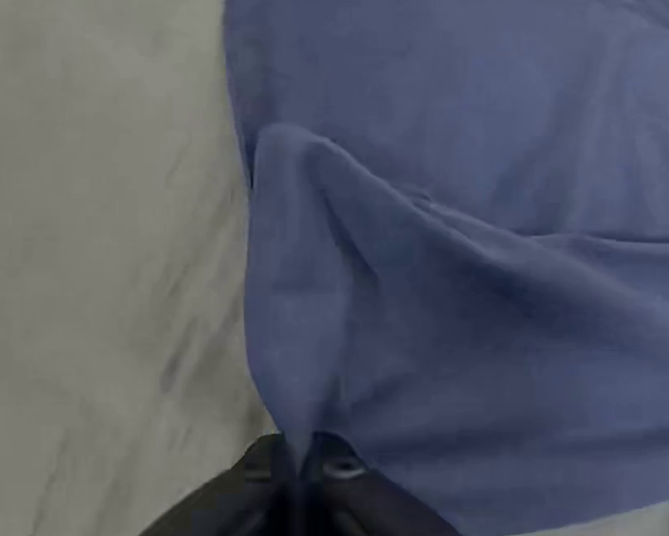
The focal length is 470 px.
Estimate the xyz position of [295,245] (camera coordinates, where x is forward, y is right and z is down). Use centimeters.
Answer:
(16.4, -1.3, -0.8)

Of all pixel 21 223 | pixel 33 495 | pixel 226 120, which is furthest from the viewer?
pixel 226 120

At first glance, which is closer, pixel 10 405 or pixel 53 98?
pixel 10 405

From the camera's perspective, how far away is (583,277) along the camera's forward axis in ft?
0.584

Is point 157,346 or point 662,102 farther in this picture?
point 662,102

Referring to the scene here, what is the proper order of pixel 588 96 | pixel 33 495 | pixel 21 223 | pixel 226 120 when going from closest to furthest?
pixel 33 495 → pixel 21 223 → pixel 226 120 → pixel 588 96

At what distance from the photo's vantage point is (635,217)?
0.667 feet

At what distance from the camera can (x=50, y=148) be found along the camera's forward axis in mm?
158

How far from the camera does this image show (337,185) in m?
0.171

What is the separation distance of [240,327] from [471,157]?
0.397 ft

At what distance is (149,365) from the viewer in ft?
0.462

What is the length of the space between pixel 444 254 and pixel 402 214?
0.071 feet

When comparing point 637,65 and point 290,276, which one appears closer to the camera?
point 290,276

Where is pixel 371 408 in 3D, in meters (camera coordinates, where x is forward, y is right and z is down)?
(0.161, 0.013, 0.049)

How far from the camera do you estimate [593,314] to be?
181mm

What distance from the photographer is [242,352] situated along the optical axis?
0.149 meters

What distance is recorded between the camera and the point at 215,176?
168mm

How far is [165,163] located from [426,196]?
0.101m

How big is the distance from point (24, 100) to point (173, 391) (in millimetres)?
139

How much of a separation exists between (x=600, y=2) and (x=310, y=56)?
24.6 centimetres

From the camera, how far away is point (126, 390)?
0.137 meters

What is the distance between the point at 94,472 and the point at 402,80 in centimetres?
19.9

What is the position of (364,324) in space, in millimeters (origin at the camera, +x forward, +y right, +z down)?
(166, 11, 20)
